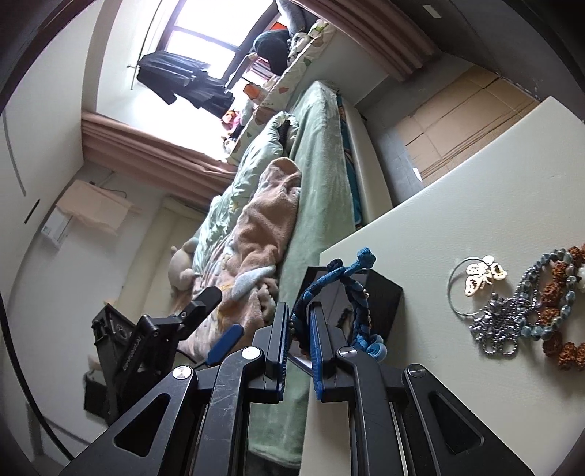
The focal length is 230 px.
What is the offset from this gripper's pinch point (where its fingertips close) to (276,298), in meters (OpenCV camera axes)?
(-0.039, 0.055, 0.313)

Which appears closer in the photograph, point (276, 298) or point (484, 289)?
point (484, 289)

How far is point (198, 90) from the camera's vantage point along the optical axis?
1.558 metres

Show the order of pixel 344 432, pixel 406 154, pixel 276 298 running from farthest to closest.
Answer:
pixel 406 154 > pixel 276 298 > pixel 344 432

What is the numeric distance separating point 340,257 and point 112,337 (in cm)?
30.6

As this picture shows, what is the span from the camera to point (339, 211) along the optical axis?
1.601 feet

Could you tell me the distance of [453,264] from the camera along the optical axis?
0.573 feet

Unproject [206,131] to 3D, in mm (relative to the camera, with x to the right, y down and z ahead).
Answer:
(-970, -1308, 2055)

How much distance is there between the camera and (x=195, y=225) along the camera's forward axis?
235.4 cm

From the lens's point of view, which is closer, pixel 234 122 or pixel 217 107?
pixel 217 107

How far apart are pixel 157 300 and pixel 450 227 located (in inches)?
91.86

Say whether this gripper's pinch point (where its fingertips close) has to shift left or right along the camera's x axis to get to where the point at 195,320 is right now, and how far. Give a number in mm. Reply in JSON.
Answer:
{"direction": "left", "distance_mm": 82}

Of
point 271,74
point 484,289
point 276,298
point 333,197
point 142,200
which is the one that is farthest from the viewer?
point 142,200

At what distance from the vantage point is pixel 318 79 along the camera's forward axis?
1.218m

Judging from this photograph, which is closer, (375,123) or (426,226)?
(426,226)

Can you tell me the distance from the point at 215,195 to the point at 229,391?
2.310 meters

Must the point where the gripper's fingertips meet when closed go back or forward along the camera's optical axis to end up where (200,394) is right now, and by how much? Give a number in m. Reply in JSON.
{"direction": "back", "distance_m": 0.068}

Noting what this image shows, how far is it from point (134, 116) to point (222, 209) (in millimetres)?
1802

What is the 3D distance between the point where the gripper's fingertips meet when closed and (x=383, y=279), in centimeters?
10.8

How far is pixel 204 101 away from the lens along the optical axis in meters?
1.585

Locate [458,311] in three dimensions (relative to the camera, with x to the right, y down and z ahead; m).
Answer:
(0.141, 0.051, 0.153)

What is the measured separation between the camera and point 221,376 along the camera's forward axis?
64mm

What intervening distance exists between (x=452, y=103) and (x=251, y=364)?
1232mm

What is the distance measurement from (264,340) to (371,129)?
1506mm

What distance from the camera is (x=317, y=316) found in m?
0.105

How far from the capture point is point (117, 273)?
1.761 metres

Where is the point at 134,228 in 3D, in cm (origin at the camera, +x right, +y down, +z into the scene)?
(-174.6, -25.7, 198.1)
